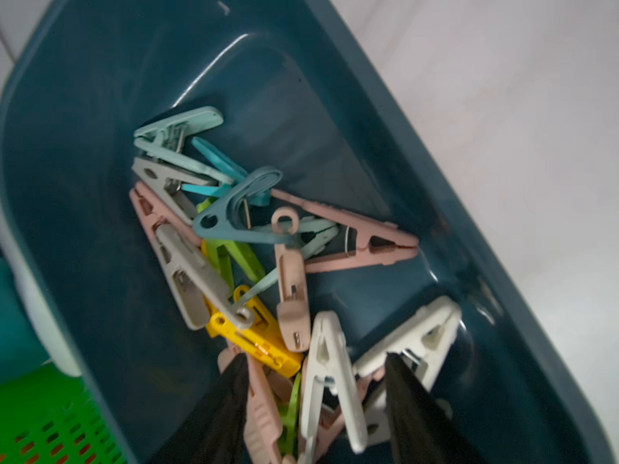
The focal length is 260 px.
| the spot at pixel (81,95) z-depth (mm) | 126 |
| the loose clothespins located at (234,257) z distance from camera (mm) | 159 |
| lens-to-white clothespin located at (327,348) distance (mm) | 135 |
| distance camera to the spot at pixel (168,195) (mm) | 154 |
